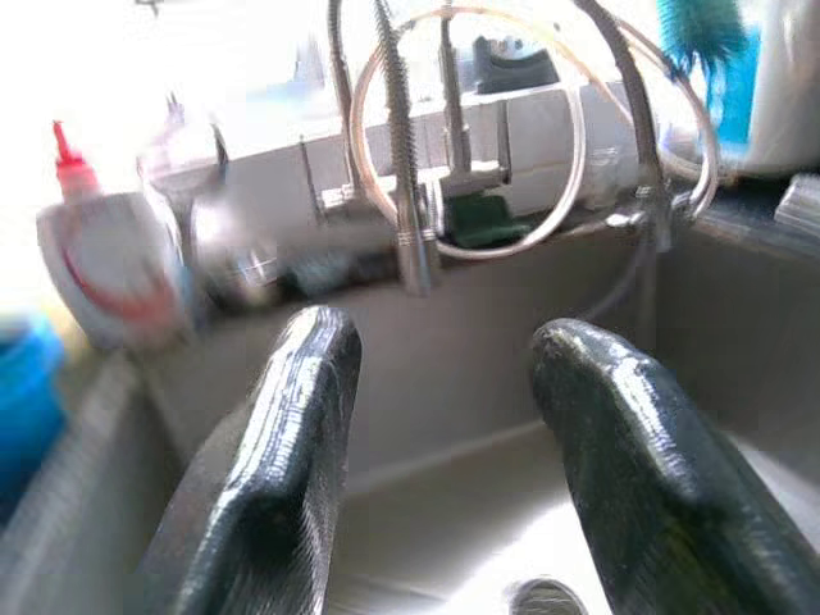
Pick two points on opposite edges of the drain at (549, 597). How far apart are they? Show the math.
Real span ≈ 5.2 cm
Edges: (514, 597), (577, 597)
Span in the image = 577 - 514 = 63 px
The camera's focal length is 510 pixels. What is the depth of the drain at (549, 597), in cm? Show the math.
Distance from the camera = focal length * real span / span in the image = 510 * 5.2 / 63 = 42.1 cm
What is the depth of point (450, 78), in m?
0.454
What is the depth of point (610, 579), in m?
0.072
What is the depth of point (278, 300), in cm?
46.2
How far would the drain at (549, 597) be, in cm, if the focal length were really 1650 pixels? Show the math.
Distance from the camera = focal length * real span / span in the image = 1650 * 5.2 / 63 = 136.2 cm
